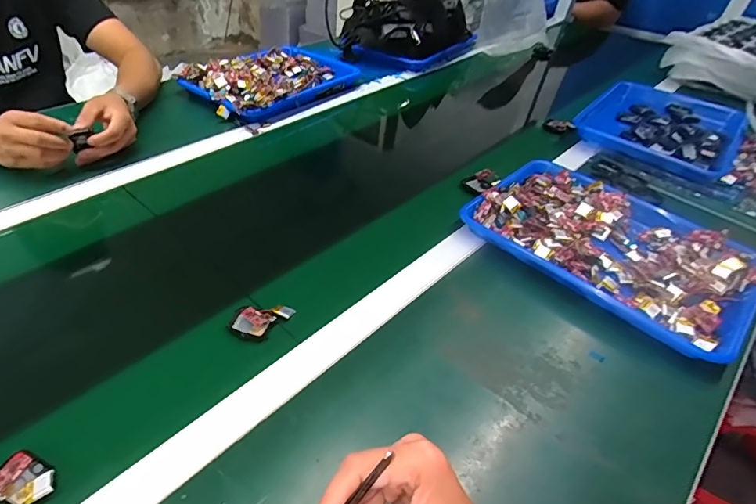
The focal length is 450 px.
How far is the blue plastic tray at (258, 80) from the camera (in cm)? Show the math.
Edge pixels: (200, 98), (357, 67)
Physical span ≈ 33.2 cm
Apparent span = sqrt((357 - 200)^2 + (98 - 67)^2) = 160 px
Distance from the camera = focal length * physical span / apparent span = 450 * 33.2 / 160 = 93.4 cm
